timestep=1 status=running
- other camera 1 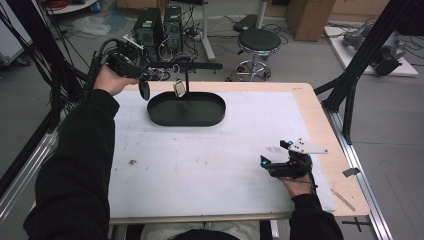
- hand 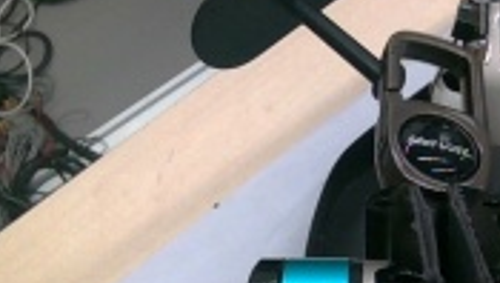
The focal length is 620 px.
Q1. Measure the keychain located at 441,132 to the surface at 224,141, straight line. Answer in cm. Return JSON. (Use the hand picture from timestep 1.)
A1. {"estimate_cm": 24.1}

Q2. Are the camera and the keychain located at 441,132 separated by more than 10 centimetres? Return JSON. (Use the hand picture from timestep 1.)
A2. {"estimate": true}

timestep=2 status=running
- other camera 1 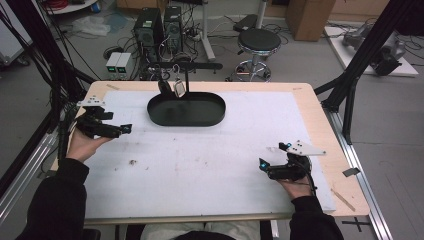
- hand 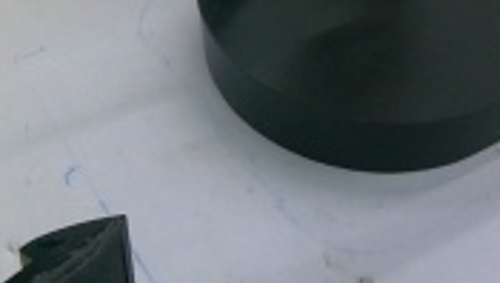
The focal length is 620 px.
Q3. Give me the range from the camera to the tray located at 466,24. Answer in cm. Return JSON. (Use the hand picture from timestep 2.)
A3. {"estimate_cm": 29.6}

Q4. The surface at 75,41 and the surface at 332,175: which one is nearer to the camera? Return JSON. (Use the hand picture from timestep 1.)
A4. {"estimate": "surface at 332,175"}

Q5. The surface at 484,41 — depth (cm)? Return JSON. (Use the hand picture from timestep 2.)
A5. {"estimate_cm": 28.7}

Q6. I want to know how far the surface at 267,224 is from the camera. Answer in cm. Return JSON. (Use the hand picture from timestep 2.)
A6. {"estimate_cm": 22.6}

